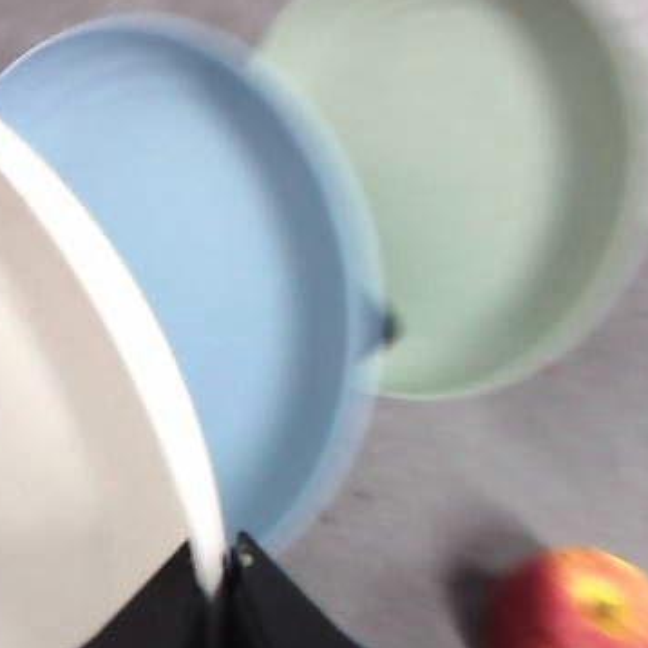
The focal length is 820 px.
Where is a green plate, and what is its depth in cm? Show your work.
Location: (484, 104)
Edges: (367, 194), (641, 96)
Size in the image = √((641 - 367)² + (194 - 96)²) = 291 px
Physical size ≈ 12.5 cm
Depth = focal length · physical size / size in the image = 820 · 12.5 / 291 = 35.2 cm
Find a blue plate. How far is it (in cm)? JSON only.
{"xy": [227, 200], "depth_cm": 28.9}
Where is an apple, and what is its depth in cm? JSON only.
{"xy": [576, 621], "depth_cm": 35.3}
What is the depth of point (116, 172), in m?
0.32
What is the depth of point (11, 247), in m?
0.14
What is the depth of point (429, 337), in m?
0.40
